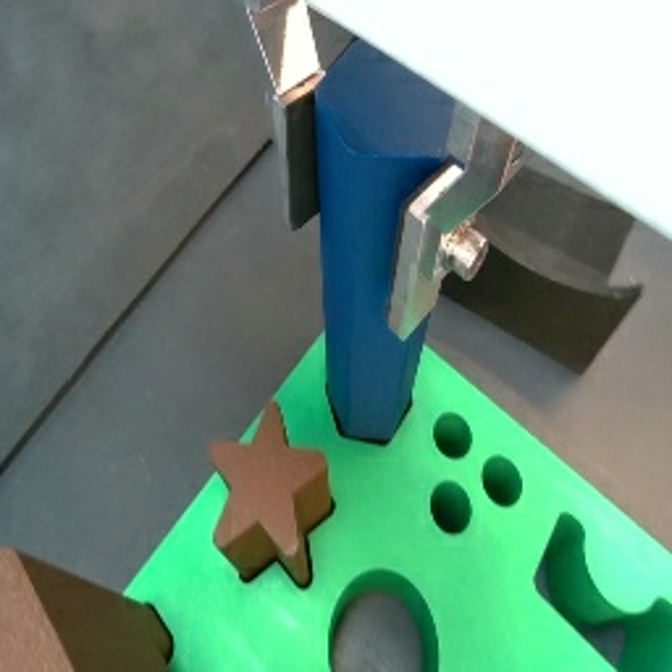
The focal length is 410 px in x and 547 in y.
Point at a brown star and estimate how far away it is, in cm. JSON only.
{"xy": [269, 494], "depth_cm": 17.5}
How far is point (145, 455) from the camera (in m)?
0.290
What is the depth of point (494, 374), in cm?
30.8
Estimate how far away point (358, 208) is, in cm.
13.0
